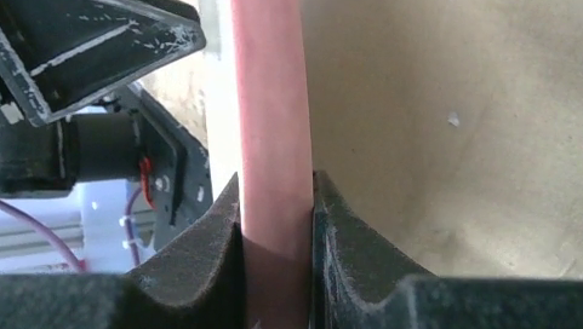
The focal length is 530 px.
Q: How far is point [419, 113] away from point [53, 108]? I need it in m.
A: 0.160
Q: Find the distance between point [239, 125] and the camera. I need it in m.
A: 0.103
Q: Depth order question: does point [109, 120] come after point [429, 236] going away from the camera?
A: Yes.
